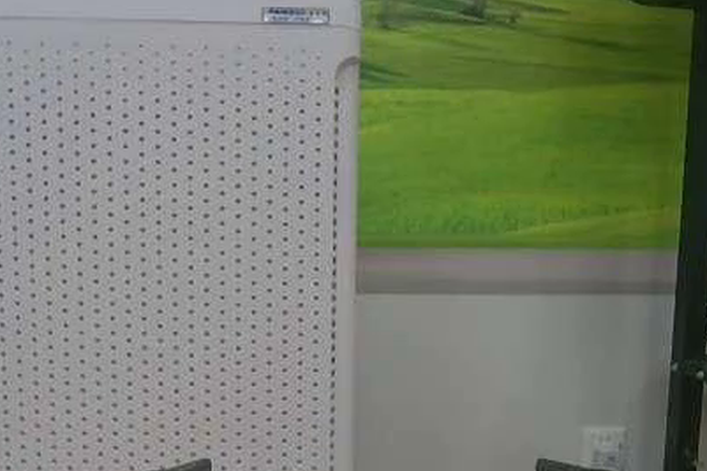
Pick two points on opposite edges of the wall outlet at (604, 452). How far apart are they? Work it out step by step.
Physical size ~ 9.1 cm
Edge pixels: (582, 452), (628, 452)
Size in the image = 628 - 582 = 46 px
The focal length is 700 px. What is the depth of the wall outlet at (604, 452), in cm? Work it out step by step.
Distance from the camera = focal length * physical size / size in the image = 700 * 9.1 / 46 = 138.5 cm
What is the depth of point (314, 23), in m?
0.726
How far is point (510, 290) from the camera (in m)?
1.295
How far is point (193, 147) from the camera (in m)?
0.736
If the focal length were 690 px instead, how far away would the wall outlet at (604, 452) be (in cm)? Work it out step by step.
Distance from the camera = focal length * physical size / size in the image = 690 * 9.1 / 46 = 136.5 cm
